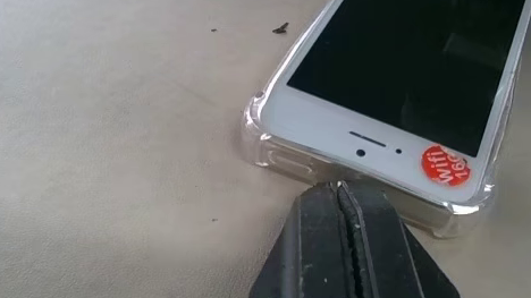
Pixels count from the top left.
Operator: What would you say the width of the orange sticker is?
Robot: Somewhere near 11 millimetres.
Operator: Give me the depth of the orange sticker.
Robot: The depth is 101 millimetres.
